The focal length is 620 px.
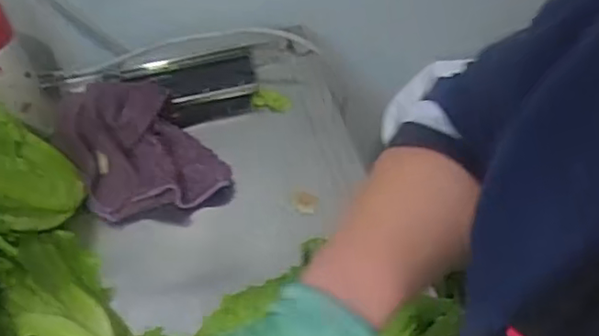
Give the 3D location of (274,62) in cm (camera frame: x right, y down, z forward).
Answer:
(-3.2, -13.3, 77.8)

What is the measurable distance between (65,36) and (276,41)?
0.827 feet

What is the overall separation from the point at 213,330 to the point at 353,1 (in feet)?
1.846

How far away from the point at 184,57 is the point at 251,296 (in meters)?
0.365

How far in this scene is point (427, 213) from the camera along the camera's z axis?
333 millimetres

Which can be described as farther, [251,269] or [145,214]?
[251,269]

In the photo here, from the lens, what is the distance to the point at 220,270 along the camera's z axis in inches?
48.40

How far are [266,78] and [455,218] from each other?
1.627ft

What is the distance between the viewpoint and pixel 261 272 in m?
1.244

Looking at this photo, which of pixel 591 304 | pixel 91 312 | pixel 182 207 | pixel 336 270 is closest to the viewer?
pixel 591 304

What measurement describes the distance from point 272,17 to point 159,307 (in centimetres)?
68.5

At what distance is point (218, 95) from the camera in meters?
0.698

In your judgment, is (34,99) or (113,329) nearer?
(113,329)

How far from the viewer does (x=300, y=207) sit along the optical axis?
1.993ft

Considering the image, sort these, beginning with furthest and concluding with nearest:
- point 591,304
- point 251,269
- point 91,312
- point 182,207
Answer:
point 251,269 → point 182,207 → point 91,312 → point 591,304

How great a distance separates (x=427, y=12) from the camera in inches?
35.85

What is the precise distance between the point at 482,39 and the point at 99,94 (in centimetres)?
59.0

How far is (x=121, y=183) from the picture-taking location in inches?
24.64

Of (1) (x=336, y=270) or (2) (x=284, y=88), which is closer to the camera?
(1) (x=336, y=270)

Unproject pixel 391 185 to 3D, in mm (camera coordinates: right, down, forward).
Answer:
(51, 10, 343)

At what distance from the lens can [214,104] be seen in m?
0.705

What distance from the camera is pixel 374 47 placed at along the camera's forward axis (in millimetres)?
968

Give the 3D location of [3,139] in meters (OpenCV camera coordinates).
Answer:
(-0.256, -0.025, 0.534)
